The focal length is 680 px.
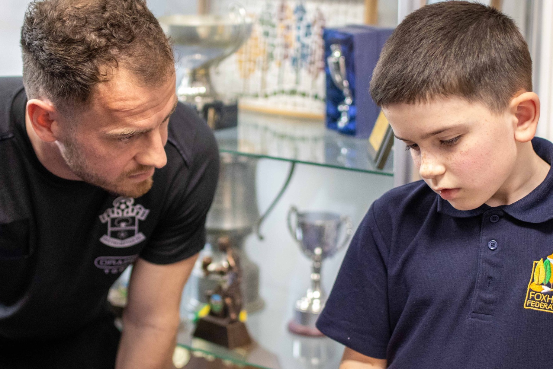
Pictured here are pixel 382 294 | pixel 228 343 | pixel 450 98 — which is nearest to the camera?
pixel 450 98

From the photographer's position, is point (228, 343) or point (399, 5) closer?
point (399, 5)

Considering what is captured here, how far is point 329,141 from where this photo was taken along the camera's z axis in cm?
148

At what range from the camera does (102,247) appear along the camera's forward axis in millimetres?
1254

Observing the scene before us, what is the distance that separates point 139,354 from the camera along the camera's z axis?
1.33 metres

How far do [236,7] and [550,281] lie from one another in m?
1.09

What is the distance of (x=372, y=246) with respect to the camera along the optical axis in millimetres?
1006

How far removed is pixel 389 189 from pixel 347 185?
44 centimetres

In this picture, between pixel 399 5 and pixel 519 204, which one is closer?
pixel 519 204

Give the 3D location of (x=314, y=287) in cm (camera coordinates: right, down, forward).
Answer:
(8, 23, 154)

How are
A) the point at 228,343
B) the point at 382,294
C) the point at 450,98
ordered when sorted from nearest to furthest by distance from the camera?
1. the point at 450,98
2. the point at 382,294
3. the point at 228,343

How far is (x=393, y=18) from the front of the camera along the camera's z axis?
1.53 meters

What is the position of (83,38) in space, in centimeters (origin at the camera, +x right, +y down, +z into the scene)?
(-27, -20, 96)

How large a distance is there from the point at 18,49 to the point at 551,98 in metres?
1.70

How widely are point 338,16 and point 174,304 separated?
754mm

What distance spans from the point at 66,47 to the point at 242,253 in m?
0.89

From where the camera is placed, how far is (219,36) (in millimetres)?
1621

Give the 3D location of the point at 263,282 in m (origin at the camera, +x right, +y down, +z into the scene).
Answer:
(-0.04, 0.26, 1.82)

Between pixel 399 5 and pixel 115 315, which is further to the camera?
pixel 115 315

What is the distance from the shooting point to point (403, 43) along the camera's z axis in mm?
864

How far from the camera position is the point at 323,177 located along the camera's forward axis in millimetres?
1713

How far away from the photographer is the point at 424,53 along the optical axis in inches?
33.1

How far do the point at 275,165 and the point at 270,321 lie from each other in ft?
1.38
